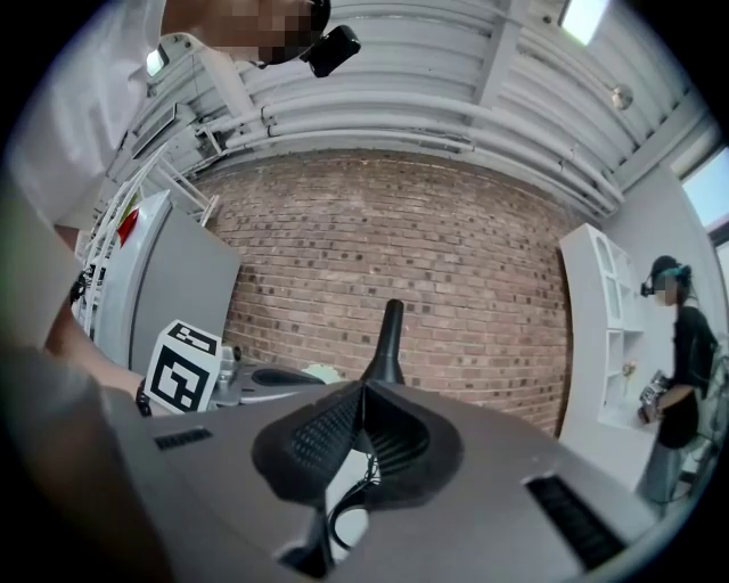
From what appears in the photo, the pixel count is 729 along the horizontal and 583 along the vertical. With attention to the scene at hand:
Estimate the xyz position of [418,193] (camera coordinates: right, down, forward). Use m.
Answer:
(0.324, -0.629, 0.976)

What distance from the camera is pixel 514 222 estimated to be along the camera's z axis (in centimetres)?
91.2

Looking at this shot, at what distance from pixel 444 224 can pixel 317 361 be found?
101.3cm

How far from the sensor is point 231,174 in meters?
1.136

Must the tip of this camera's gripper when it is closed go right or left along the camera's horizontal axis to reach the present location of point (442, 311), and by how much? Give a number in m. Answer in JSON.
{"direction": "right", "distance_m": 0.379}

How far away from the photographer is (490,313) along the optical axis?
0.793 metres

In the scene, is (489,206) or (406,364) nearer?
(406,364)

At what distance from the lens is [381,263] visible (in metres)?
0.873

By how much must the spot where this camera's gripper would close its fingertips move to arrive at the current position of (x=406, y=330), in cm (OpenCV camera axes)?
(19.1, 13.0, 68.9)

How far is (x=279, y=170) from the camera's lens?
1.080 m

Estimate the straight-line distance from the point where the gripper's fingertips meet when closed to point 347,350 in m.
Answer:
0.715

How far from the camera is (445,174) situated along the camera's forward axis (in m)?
1.017

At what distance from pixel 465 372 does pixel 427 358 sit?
0.215 m

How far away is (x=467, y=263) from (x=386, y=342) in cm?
77.7

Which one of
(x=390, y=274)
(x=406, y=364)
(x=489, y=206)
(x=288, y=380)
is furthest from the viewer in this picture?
(x=489, y=206)

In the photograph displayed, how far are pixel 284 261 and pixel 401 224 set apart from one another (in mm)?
687

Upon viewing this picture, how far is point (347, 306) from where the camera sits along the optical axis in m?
0.828

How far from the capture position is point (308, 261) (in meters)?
0.886

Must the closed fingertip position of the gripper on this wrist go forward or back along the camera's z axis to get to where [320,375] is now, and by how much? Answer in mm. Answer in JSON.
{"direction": "forward", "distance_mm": 423}

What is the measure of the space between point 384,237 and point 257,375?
86.2 centimetres

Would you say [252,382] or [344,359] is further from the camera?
[344,359]

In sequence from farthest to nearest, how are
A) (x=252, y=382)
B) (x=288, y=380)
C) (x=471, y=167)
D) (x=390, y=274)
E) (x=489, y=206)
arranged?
(x=471, y=167) > (x=489, y=206) > (x=390, y=274) > (x=288, y=380) > (x=252, y=382)

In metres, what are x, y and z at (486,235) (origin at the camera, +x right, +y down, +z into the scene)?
(0.727, -0.349, 0.896)

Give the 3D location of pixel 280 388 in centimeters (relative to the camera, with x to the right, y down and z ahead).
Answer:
(-9.1, 10.2, 15.7)

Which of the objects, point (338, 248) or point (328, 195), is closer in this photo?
point (338, 248)

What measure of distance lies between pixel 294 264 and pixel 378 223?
518 millimetres

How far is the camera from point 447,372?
2.432 feet
